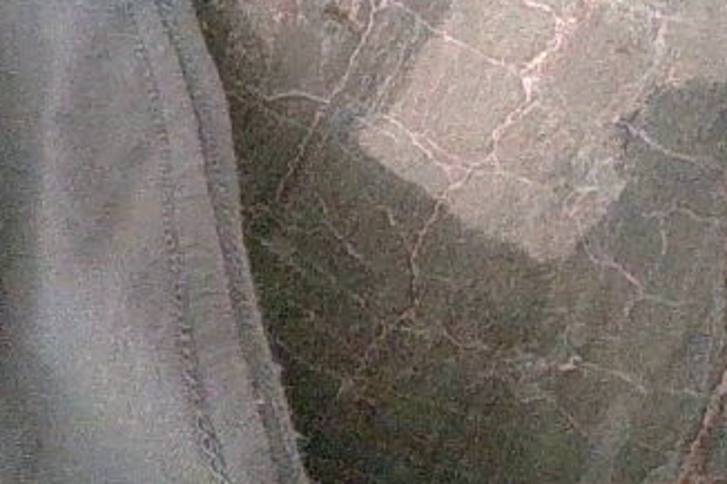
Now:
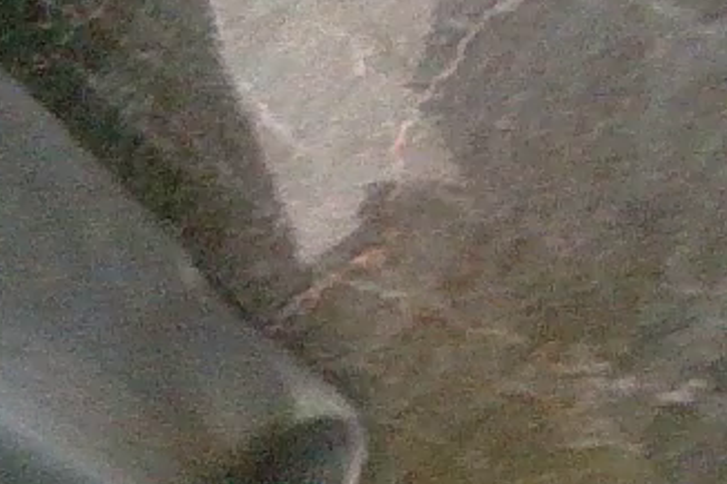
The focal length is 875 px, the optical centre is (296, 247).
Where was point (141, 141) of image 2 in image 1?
[290, 270]
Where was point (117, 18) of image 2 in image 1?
[275, 211]
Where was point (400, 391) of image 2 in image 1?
[431, 384]
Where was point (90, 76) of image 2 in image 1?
[263, 241]
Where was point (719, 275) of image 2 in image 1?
[573, 300]
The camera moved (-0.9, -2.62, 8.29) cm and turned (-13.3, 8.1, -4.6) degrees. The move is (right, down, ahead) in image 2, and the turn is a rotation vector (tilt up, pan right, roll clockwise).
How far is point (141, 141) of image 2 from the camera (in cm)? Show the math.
In image 1: (290, 270)
Lens distortion: small
Corrected for the turn = (290, 270) rotated by (13.3, -8.1, 4.6) degrees = (170, 58)
Parallax in y = 58 − 141 = -83 px
Pixels from centre = 58 − 247 = -189 px
Depth = (focal length × move down − pixels from centre × move ahead) / parallax = (875 × (-2.62) − (-189) × 8.29) / (-83) = (-2292.5 − (-1566.81)) / (-83) = -725.69 / (-83) = 8.7 cm
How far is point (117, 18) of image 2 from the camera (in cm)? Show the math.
In image 1: (275, 211)
Lens distortion: small
Corrected for the turn = (275, 211) rotated by (13.3, -8.1, 4.6) degrees = (158, -7)
Parallax in x = 158 − 117 = 41 px
Pixels from centre = 158 − 296 = -138 px
Depth = (focal length × move right − pixels from centre × move ahead) / parallax = (875 × (-0.9) − (-138) × 8.29) / 41 = (-787.5 − (-1144.02)) / 41 = 356.52 / 41 = 8.7 cm
